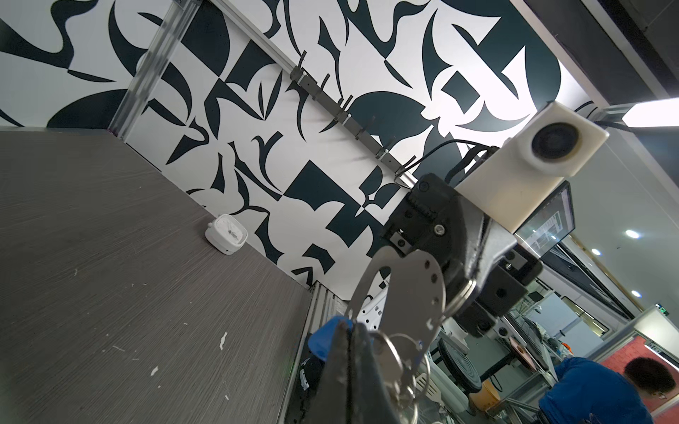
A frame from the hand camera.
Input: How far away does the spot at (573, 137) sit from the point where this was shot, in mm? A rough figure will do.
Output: 131 mm
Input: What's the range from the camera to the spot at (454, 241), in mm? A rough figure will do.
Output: 128 mm
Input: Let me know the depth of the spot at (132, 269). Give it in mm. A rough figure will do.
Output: 427 mm
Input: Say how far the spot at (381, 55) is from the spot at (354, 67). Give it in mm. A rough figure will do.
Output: 77 mm
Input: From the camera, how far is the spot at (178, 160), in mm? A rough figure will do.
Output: 726 mm
